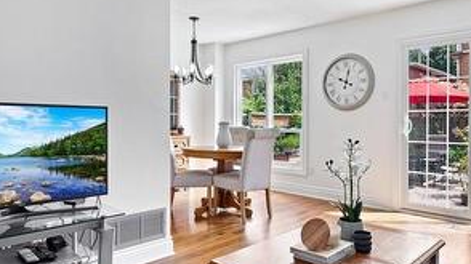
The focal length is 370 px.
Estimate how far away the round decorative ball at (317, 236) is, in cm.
175.5
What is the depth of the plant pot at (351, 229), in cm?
197.8
